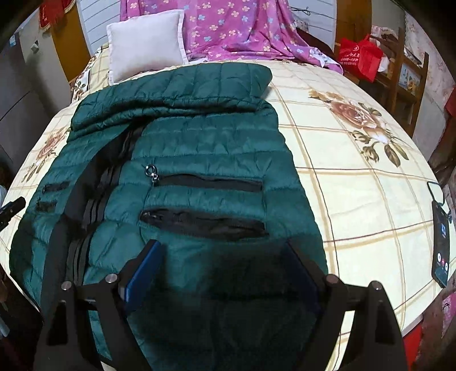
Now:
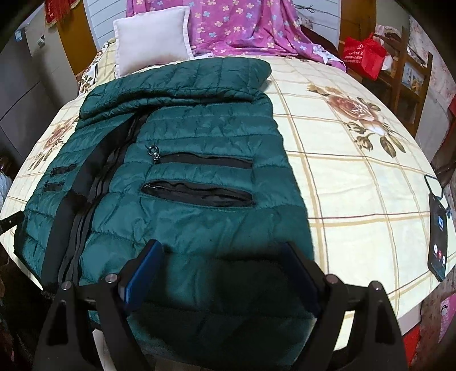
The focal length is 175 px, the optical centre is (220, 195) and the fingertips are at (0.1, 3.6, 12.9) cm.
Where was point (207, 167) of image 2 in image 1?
[212, 192]
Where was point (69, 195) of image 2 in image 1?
[62, 220]
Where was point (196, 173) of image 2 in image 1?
[201, 199]
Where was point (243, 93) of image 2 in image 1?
[246, 103]
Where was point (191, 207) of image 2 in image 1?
[199, 242]
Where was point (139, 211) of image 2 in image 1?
[140, 244]
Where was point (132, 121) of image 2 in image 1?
[126, 134]
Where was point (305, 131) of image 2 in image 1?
[312, 144]
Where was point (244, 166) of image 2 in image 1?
[253, 190]
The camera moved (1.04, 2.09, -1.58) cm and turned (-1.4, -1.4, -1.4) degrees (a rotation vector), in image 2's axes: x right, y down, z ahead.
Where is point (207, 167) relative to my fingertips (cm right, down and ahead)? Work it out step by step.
In image 1: (212, 192)
Lens distortion: small
Corrected for the turn = (212, 192) rotated by (1.4, 1.4, 1.4) degrees = (216, 188)
Parallax in y = 188 - 167 = 21 px
Pixels from centre = 188 - 195 = -7 px
Depth = (focal length · move down - pixels from centre · move ahead) / parallax = (175 · 2.09 - (-7) · (-1.58)) / 21 = (365.75 - 11.06) / 21 = 354.69 / 21 = 16.9 cm
Right of the camera = (x - centre x) · depth / focal length = (207 - 220) · 16.9 / 175 = -1.3 cm
Down from the camera = (y - centre y) · depth / focal length = (167 - 195) · 16.9 / 175 = -2.7 cm
From the fingertips = (right, down, depth) - fingertips = (-1.3, -2.7, 16.9) - (0.1, 3.6, 12.9) = (-1.4, -6.3, 4.0) cm
Between the fingers? no
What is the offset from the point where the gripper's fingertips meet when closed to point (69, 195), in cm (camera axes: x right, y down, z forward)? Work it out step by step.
In image 1: (62, 220)
Lens distortion: too large to triangulate
Estimated depth ≈ 15.6 cm
Right of the camera ≈ -18.6 cm
Down from the camera ≈ 0.0 cm
From the fingertips = (right, down, depth) - fingertips = (-18.6, 0.0, 15.6) - (0.1, 3.6, 12.9) = (-18.7, -3.6, 2.7) cm
Between the fingers? no
